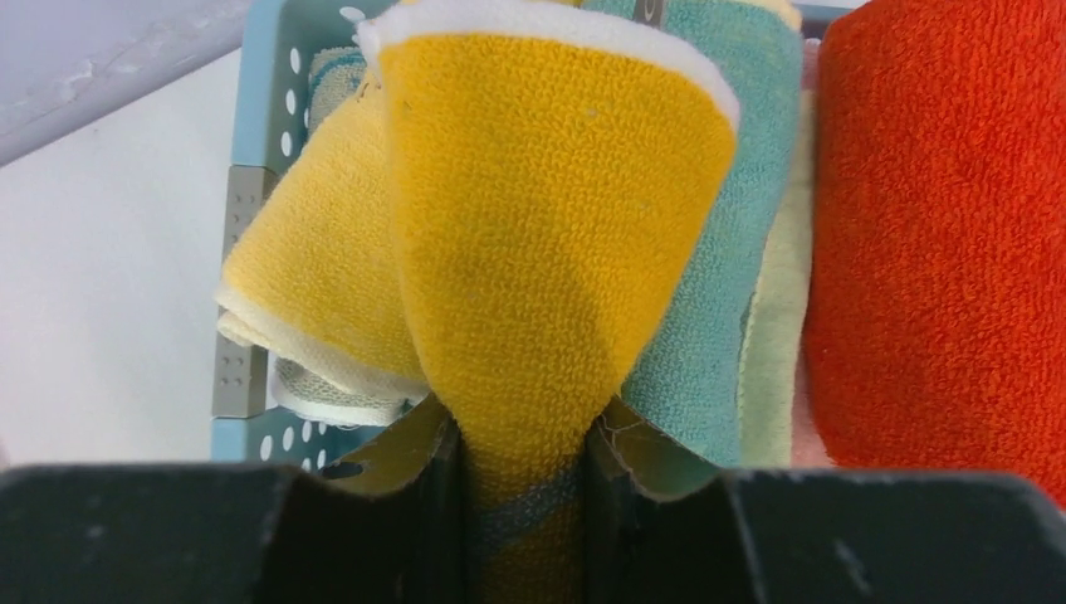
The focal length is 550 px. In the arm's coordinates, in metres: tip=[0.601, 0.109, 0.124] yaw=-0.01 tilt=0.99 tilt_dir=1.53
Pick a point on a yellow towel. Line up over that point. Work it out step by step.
Yellow towel: pixel (541, 214)
Spot straight below the gripper: (524, 365)
Error right in the picture ~ 0.001 m
Error up in the picture ~ 0.025 m
Picture right, in the arm's axes = (cos(yaw), sin(yaw)) = (cos(-0.01), sin(-0.01)) = (1.000, -0.010)
Picture up, in the arm's axes = (-sin(yaw), cos(yaw)) = (0.010, 1.000)
Move = error right * picture right + error up * picture up = 0.001 * (1.000, -0.010) + 0.025 * (0.010, 1.000) = (0.001, 0.025) m
Goal = tip + move = (0.601, 0.109) + (0.001, 0.025) = (0.602, 0.134) m
Distance to move = sqrt(0.001**2 + 0.025**2) = 0.025 m
Already lined up (within 0.02 m)? 0.025 >= 0.02, so no
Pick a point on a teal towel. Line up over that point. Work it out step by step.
Teal towel: pixel (723, 315)
Spot straight below the gripper: (524, 365)
Error right in the picture ~ 0.047 m
Error up in the picture ~ 0.011 m
Picture right, in the arm's axes = (cos(yaw), sin(yaw)) = (cos(-0.01), sin(-0.01)) = (1.000, -0.010)
Picture up, in the arm's axes = (-sin(yaw), cos(yaw)) = (0.010, 1.000)
Move = error right * picture right + error up * picture up = 0.047 * (1.000, -0.010) + 0.011 * (0.010, 1.000) = (0.047, 0.011) m
Goal = tip + move = (0.601, 0.109) + (0.047, 0.011) = (0.648, 0.120) m
Distance to move = sqrt(0.047**2 + 0.011**2) = 0.048 m
Already lined up (within 0.02 m)? 0.048 >= 0.02, so no
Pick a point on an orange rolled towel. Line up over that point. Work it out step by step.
Orange rolled towel: pixel (937, 239)
Spot straight below the gripper: (524, 365)
Error right in the picture ~ 0.100 m
Error up in the picture ~ 0.030 m
Picture right, in the arm's axes = (cos(yaw), sin(yaw)) = (cos(-0.01), sin(-0.01)) = (1.000, -0.010)
Picture up, in the arm's axes = (-sin(yaw), cos(yaw)) = (0.010, 1.000)
Move = error right * picture right + error up * picture up = 0.100 * (1.000, -0.010) + 0.030 * (0.010, 1.000) = (0.100, 0.029) m
Goal = tip + move = (0.601, 0.109) + (0.100, 0.029) = (0.701, 0.138) m
Distance to move = sqrt(0.100**2 + 0.029**2) = 0.104 m
Already lined up (within 0.02 m)? 0.104 >= 0.02, so no
